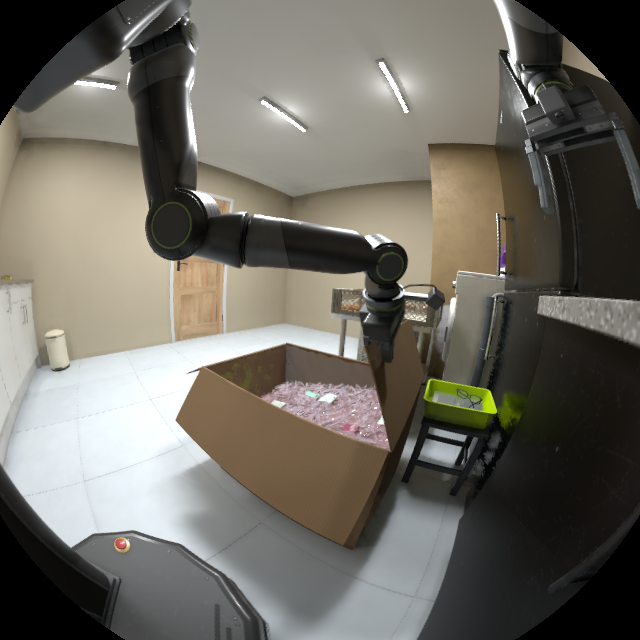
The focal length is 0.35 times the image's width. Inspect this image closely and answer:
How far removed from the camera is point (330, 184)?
10.702 ft

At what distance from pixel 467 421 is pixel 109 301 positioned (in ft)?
10.337

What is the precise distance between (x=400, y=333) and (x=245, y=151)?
2908 millimetres

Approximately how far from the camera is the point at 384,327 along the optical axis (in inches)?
13.14

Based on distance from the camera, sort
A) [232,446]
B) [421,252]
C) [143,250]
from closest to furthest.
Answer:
[232,446] < [143,250] < [421,252]

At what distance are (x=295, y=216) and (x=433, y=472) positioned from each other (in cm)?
425.4

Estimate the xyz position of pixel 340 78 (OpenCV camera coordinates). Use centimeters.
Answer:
(15.7, -184.8, 100.8)

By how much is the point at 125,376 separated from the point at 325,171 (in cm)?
348.8

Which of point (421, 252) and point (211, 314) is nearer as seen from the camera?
point (421, 252)

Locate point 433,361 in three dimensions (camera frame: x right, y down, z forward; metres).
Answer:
(1.131, 0.414, 2.033)

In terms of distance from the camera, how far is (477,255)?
1.682 m

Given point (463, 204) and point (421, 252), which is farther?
point (421, 252)

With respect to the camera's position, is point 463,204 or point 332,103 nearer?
point 332,103

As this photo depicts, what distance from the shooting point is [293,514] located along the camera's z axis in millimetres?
363

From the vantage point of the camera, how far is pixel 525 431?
301 millimetres

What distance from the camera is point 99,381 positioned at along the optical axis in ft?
3.994

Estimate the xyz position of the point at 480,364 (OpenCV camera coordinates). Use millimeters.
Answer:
(925, 257, 1057)

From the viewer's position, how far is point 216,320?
307.7 centimetres

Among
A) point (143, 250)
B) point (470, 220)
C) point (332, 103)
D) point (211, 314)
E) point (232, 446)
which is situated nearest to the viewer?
point (232, 446)

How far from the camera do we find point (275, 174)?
292.3 cm

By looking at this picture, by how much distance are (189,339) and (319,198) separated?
3139mm

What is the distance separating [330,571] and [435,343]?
80.15 inches

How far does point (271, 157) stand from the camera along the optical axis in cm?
239.0
